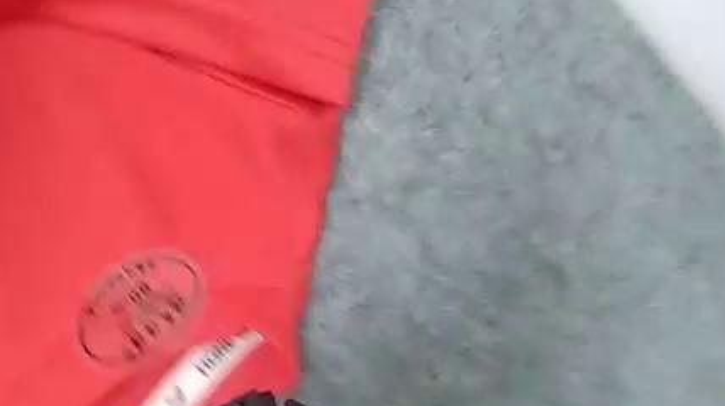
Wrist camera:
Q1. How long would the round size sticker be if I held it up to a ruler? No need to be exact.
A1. 3cm.

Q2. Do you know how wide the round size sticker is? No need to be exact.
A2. 2cm.

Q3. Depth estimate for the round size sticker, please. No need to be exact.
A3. 19cm.

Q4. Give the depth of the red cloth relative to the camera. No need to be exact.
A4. 20cm.

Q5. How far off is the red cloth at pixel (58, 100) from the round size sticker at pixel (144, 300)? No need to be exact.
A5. 6cm.

